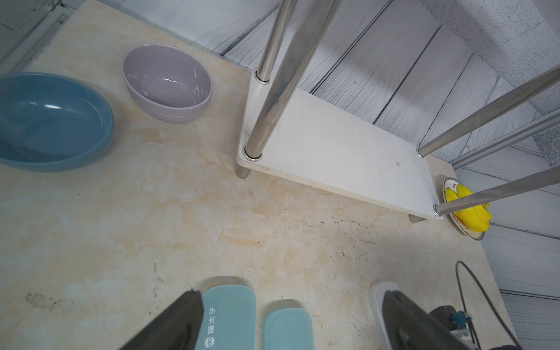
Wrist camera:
If the photo were flipped vertically, which side would the smaller lilac bowl at [168, 80] be on, left or right?
A: right
B: left
B
If the goal is to get the blue bowl at [57, 123] nearer the photo's vertical midline, should I tap its right or left side?
A: right
B: left
B
Would the blue bowl at [57, 123] have to move rightward in the picture to reach its centre?
A: no
B: yes
B
